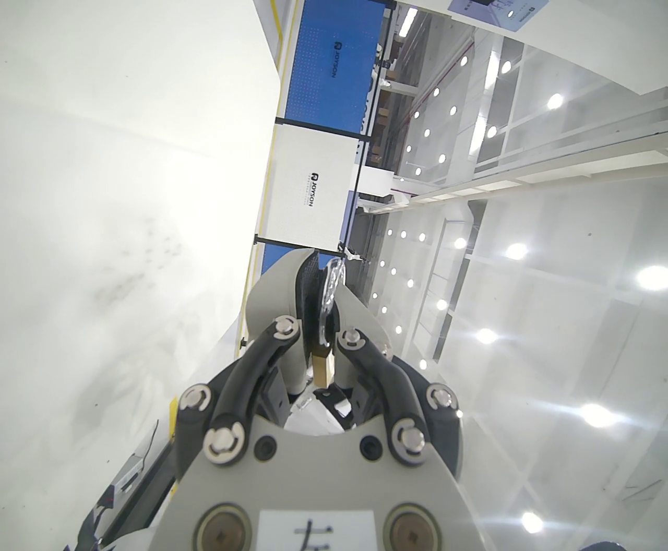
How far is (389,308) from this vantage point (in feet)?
35.127

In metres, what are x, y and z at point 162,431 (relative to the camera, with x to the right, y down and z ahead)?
(-1.245, 1.180, 1.820)

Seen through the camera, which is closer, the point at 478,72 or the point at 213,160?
the point at 213,160

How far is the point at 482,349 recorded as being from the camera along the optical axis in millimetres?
7053

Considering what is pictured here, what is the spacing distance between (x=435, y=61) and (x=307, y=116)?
8.793 m

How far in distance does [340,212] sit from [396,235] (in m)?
8.329

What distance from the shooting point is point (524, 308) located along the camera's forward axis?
6.043 meters

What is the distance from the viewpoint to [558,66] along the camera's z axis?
4.314 m

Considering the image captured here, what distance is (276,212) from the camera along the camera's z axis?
3347 millimetres

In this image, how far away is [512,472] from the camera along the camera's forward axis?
5836 millimetres

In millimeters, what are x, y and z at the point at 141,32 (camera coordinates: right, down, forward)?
(-135, -180, 164)

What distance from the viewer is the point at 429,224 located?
9.379 m

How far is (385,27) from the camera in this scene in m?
2.710

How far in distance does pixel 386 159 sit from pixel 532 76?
21.823ft

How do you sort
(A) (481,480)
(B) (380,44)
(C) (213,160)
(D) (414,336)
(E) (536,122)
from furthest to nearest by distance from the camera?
(D) (414,336) > (A) (481,480) > (E) (536,122) > (B) (380,44) > (C) (213,160)

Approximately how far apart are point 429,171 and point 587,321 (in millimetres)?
6811

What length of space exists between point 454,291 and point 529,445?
450.4cm

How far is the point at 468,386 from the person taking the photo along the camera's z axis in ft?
23.842

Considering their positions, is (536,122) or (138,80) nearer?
(138,80)

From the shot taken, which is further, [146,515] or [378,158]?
[378,158]

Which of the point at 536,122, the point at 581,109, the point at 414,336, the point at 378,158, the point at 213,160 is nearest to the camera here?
the point at 213,160

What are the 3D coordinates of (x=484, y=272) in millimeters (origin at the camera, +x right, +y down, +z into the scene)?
(4694, -117, 7213)

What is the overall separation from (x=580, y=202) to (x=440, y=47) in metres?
7.058
